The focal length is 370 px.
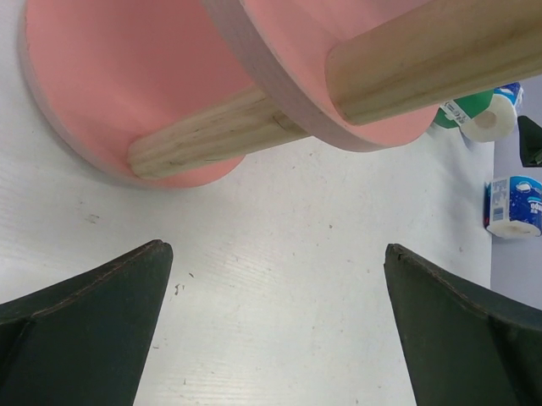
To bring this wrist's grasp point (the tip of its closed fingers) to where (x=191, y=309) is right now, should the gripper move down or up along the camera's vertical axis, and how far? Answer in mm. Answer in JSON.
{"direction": "down", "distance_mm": 68}

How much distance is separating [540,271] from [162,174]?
86.1 cm

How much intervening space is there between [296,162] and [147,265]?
0.286 meters

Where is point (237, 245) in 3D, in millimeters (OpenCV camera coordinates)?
(-30, 39, 334)

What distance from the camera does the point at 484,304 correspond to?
0.266ft

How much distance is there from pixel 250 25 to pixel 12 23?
21.0cm

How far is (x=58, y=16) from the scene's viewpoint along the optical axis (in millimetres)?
224

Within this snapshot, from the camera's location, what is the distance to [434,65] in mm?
101

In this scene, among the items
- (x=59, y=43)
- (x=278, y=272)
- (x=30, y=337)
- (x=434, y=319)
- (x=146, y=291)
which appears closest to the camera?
(x=30, y=337)

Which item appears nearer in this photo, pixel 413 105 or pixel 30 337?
pixel 30 337

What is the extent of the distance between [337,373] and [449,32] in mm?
396

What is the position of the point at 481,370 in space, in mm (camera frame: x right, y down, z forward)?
(43, 34, 72)

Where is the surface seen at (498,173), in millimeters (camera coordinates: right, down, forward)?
(586, -75, 910)

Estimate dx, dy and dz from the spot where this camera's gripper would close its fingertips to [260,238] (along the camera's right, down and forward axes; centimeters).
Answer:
(-1.2, 1.5, 20.3)

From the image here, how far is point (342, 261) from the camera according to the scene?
17.13 inches

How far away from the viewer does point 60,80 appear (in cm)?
22.1

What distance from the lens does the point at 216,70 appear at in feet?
0.988

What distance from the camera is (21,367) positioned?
7.0cm

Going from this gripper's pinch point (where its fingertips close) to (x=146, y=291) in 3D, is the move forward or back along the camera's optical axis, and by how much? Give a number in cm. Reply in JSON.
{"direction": "back", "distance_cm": 2.2}

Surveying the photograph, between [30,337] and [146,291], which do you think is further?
[146,291]

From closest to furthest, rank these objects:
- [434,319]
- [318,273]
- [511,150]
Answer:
[434,319]
[318,273]
[511,150]

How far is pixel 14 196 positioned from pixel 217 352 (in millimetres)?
189

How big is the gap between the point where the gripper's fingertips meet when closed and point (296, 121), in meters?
0.052

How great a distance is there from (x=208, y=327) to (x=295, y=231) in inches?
5.29

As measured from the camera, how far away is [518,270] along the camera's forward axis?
791 millimetres

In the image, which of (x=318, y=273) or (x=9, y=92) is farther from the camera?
(x=318, y=273)

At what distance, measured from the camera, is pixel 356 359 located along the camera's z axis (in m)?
0.436
